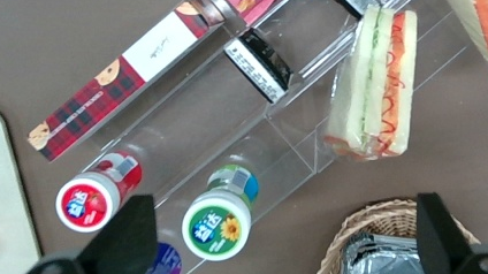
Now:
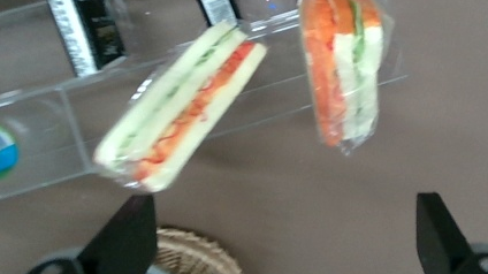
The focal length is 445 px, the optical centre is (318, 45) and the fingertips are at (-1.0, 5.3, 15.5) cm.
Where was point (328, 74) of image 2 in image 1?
out of view
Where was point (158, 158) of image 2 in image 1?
[391, 127]
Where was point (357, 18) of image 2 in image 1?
out of view
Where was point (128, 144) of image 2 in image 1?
[364, 126]
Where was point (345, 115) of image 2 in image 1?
out of view
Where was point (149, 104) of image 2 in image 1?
[360, 90]
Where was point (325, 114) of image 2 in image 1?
out of view
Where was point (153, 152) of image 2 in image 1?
[385, 125]
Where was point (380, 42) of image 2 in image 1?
out of view
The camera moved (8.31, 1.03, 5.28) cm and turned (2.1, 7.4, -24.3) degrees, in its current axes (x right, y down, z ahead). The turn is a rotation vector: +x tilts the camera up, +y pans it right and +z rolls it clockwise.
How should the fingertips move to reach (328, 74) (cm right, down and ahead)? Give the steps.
In image 1: out of view, so can't triangulate
Estimated depth ~ 31.0 cm
Right of the camera = (x - centre x) * depth / focal length = (328 - 318) * 31.0 / 445 = 0.7 cm
Down from the camera = (y - centre y) * depth / focal length = (74 - 45) * 31.0 / 445 = 2.0 cm
From the fingertips = (right, down, depth) - fingertips = (0.7, 2.0, 31.0) - (-1.0, 5.3, 15.5) = (1.7, -3.3, 15.5) cm
Between the fingers? no
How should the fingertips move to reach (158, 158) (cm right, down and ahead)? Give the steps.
In image 1: (391, 127)
Lens distortion: small
Without the rotation = (391, 127) rotated by (-2.1, -7.4, 24.3) degrees = (291, 154)
Parallax in x = 291 - 158 = 133 px
Pixels from centre = 291 - 318 = -27 px
Depth = (focal length * move right - pixels from centre * move ahead) / parallax = (445 * 8.31 - (-27) * 5.28) / 133 = (3697.95 - (-142.56)) / 133 = 3840.51 / 133 = 28.9 cm
Right of the camera = (x - centre x) * depth / focal length = (158 - 318) * 28.9 / 445 = -10.4 cm
Down from the camera = (y - centre y) * depth / focal length = (158 - 45) * 28.9 / 445 = 7.3 cm
From the fingertips = (right, down, depth) - fingertips = (-10.4, 7.3, 28.9) - (-1.0, 5.3, 15.5) = (-9.4, 2.0, 13.4) cm
Between the fingers? no
